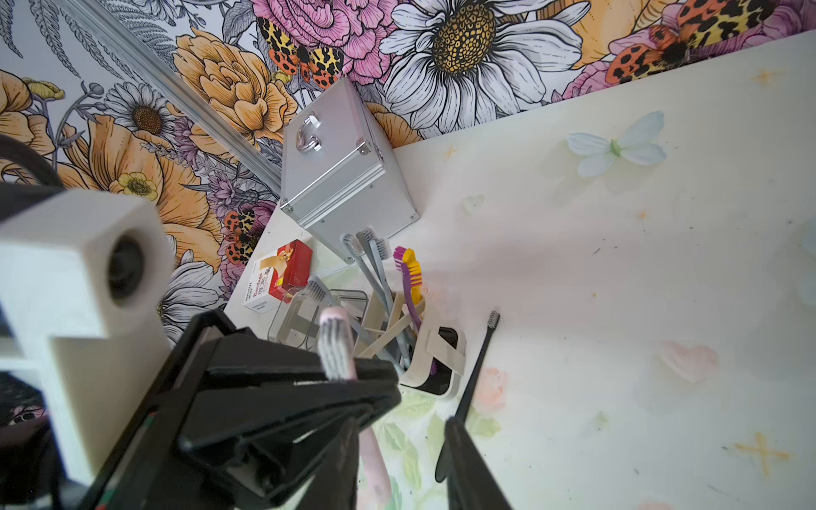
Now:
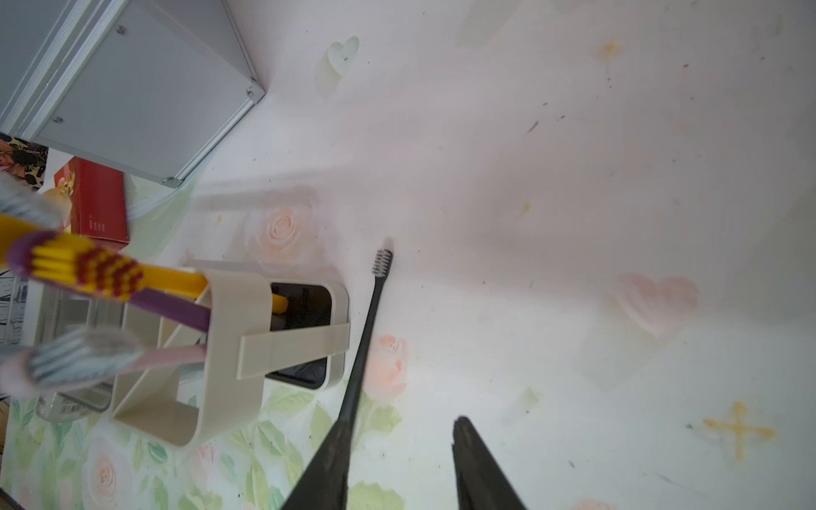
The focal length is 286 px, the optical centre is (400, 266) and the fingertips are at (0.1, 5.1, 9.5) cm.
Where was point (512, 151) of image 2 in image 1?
[582, 263]
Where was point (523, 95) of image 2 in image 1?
[589, 234]
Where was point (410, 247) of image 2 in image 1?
[512, 312]
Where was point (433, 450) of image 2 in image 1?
[524, 454]
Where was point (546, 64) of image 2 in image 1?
[604, 219]
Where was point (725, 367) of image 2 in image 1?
[745, 407]
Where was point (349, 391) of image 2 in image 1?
[462, 404]
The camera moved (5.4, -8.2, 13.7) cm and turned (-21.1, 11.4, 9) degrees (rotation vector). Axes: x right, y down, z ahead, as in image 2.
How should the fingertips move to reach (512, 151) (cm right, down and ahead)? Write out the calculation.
Match in image 1: (582, 263)
Lens distortion: small, but non-square pixels can throw off triangulation
Depth by eye ≈ 20.1 cm
Right of the camera ≈ 7.9 cm
Down from the camera ≈ -7.6 cm
From the fingertips = (right, down, depth) - fingertips = (7.9, -7.6, 20.1) - (0.1, 5.1, 9.5) = (7.8, -12.7, 10.6) cm
Between the fingers? no
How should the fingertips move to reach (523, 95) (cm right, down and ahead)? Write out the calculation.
Match in image 1: (589, 234)
Lens distortion: small
Corrected for the turn = (589, 234) rotated by (21.1, -11.4, -9) degrees = (518, 100)
Parallax in x = 518 - 523 = -5 px, too small to triangulate
Depth by eye ≈ 20.2 cm
Right of the camera ≈ 8.7 cm
Down from the camera ≈ -11.2 cm
From the fingertips = (right, down, depth) - fingertips = (8.7, -11.2, 20.2) - (0.1, 5.1, 9.5) = (8.6, -16.3, 10.7) cm
Between the fingers? no
